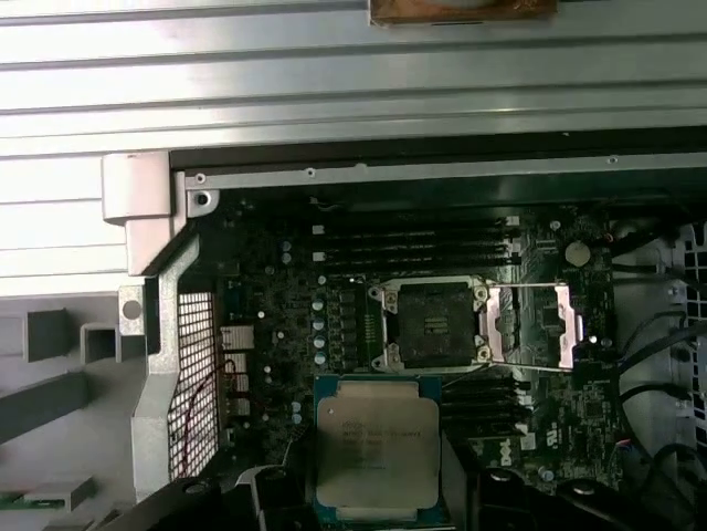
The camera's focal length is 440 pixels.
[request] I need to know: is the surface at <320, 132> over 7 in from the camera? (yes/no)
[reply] Yes.
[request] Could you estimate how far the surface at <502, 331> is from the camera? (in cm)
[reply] 34.4
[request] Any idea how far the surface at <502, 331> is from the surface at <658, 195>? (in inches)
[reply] 6.1
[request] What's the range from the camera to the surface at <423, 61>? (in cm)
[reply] 37.0
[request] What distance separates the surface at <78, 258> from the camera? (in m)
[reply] 0.368
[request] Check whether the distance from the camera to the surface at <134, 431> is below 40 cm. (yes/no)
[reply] Yes.
